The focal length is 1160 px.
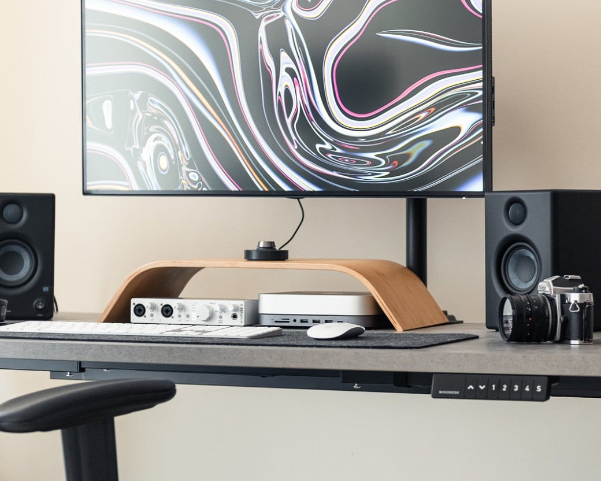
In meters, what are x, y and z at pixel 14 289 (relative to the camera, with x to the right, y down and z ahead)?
(-0.53, 0.09, 2.19)

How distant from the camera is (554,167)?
2.31m

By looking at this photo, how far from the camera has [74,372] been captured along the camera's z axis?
179cm

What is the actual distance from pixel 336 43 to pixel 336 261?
0.41 metres

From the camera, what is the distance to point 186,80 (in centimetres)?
216

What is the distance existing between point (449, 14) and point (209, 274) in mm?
835

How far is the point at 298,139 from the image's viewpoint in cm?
211

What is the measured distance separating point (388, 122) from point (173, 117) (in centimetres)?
41

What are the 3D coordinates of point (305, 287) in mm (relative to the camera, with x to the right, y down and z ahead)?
(11, 97, 2462)

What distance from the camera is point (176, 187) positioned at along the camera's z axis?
2.18m

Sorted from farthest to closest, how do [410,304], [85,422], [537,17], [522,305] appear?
1. [537,17]
2. [410,304]
3. [522,305]
4. [85,422]

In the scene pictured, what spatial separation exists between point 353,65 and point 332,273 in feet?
1.83

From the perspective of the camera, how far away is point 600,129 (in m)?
2.28

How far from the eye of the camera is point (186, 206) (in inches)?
101

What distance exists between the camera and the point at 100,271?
2.63 meters

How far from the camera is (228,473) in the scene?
257cm

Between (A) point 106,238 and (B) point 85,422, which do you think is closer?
(B) point 85,422

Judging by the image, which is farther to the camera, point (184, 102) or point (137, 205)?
point (137, 205)

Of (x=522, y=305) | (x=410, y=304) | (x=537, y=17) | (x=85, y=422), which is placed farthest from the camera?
(x=537, y=17)

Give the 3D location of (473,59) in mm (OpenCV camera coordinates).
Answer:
(299, -312, 1990)

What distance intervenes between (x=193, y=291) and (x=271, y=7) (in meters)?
0.71

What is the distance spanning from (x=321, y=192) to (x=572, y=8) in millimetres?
666
